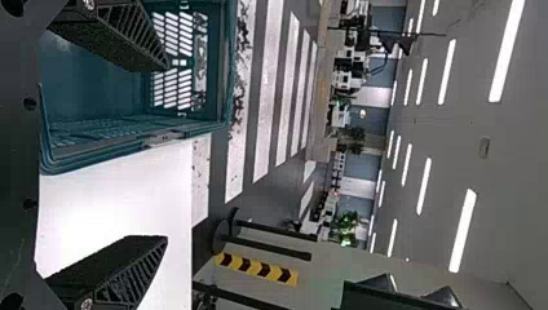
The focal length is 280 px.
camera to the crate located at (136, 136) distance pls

0.30 metres

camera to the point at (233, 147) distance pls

2.70 metres

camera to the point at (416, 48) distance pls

9.24 metres

